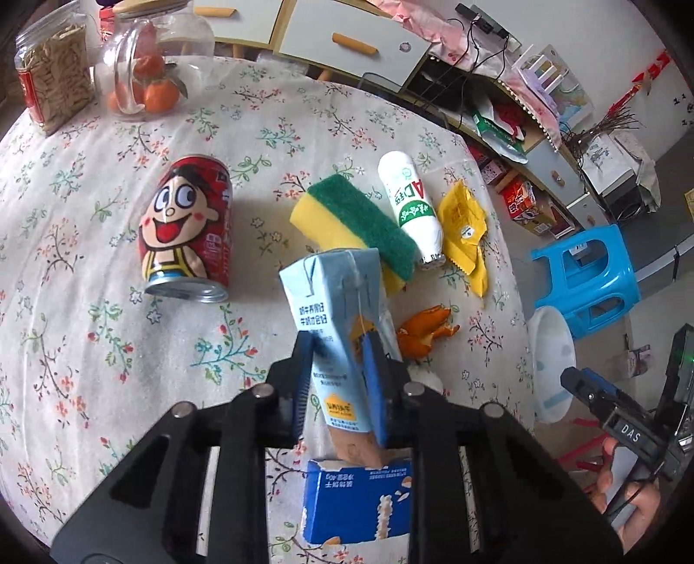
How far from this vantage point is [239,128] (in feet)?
0.715

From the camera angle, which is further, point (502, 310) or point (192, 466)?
point (502, 310)

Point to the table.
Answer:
[86,346]

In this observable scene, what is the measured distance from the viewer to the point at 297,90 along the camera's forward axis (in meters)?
0.268

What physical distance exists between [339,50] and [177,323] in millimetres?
738

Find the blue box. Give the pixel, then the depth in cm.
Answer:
(357, 498), 11.6 cm

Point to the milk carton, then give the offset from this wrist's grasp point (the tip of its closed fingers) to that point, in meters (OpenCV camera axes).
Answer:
[336,330], offset (0.000, -0.010, -0.016)

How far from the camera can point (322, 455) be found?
0.144 metres

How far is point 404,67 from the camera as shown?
557 millimetres

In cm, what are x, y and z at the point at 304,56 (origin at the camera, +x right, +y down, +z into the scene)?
(-8.9, -59.0, 54.8)

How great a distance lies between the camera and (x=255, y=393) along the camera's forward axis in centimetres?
7.3

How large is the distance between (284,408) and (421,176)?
0.290 metres

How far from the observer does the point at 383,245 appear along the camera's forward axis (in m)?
0.184

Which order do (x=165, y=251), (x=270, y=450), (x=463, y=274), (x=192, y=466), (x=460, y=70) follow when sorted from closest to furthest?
(x=192, y=466)
(x=165, y=251)
(x=270, y=450)
(x=463, y=274)
(x=460, y=70)

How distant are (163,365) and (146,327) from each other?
2.6cm

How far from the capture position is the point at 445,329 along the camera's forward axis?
0.649 ft

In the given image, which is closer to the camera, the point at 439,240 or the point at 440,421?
the point at 440,421

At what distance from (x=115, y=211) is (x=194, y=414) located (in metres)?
0.173

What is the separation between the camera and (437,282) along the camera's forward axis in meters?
0.235

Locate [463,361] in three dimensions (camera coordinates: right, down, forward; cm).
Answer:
(11.5, 8.0, 21.2)
